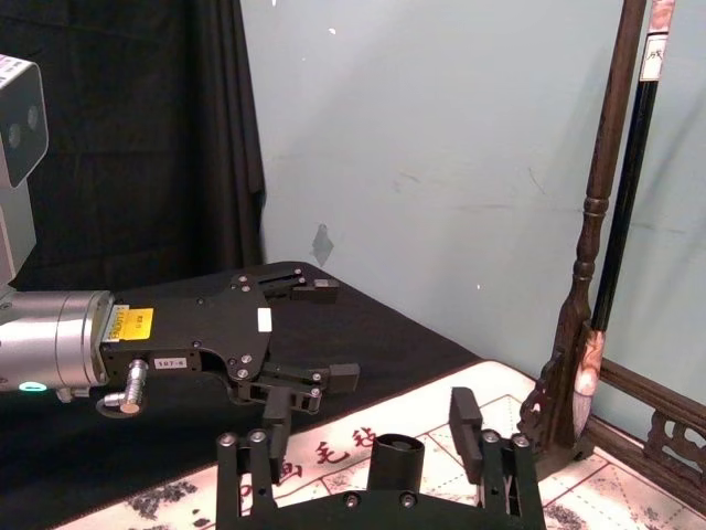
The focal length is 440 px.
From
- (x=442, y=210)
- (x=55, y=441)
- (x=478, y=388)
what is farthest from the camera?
(x=442, y=210)

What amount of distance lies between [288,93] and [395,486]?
0.678 meters

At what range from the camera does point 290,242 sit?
80.8 centimetres

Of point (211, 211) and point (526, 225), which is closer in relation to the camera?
point (526, 225)

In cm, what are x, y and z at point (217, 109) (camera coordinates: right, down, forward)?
(-24.1, -28.3, 78.7)

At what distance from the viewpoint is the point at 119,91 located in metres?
0.736

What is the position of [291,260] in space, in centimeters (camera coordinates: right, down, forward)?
(-11.0, -1.0, 81.5)

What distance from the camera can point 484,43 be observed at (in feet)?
1.354

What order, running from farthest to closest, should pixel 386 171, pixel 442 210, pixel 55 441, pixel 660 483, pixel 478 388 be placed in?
pixel 386 171 → pixel 442 210 → pixel 478 388 → pixel 55 441 → pixel 660 483

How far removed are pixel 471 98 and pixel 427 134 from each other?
0.068 metres

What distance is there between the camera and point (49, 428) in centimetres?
36.0

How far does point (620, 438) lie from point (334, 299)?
0.203 metres

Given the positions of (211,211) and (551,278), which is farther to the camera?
(211,211)

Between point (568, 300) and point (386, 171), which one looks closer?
point (568, 300)

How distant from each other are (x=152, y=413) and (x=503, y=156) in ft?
1.314

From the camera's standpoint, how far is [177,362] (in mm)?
252

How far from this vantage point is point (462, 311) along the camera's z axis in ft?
1.613

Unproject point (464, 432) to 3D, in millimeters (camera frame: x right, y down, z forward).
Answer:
(38, 56, 145)

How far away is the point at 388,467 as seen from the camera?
0.162 metres

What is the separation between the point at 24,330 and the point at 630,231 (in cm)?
41.1

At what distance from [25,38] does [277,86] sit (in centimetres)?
37.6

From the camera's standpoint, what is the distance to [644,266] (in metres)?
0.332

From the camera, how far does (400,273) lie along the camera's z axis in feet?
1.861
